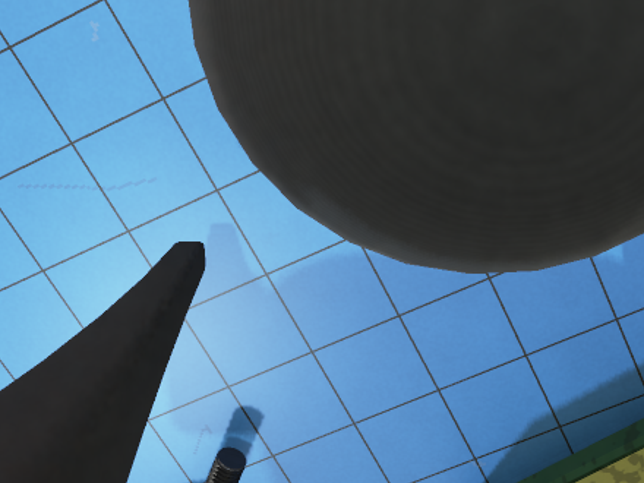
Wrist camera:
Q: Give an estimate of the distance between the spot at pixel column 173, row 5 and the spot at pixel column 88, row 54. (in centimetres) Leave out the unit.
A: 1.7
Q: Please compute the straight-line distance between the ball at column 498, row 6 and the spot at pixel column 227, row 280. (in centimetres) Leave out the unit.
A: 9.5
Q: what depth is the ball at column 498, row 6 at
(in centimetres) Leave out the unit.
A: 5.4
